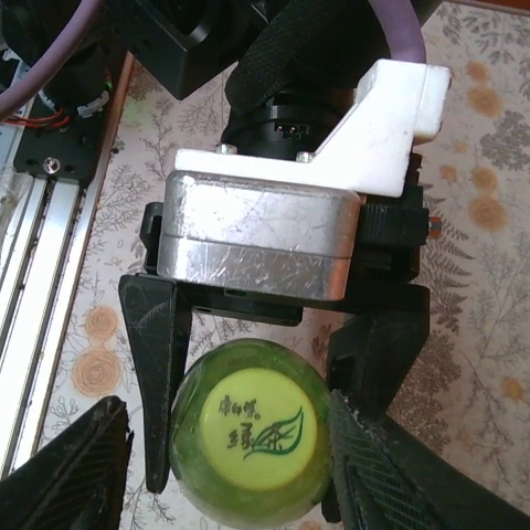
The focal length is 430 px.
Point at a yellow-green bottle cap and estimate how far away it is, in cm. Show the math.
Pixel: (257, 419)
Endpoints: (251, 490), (266, 369)
Apparent size = sqrt((266 - 251)**2 + (490 - 369)**2) = 122 px
True size ~ 2.9 cm
Depth = focal length * true size / apparent size = 430 * 2.9 / 122 = 10.2 cm
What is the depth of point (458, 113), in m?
0.477
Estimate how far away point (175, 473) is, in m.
0.145
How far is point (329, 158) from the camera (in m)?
0.093
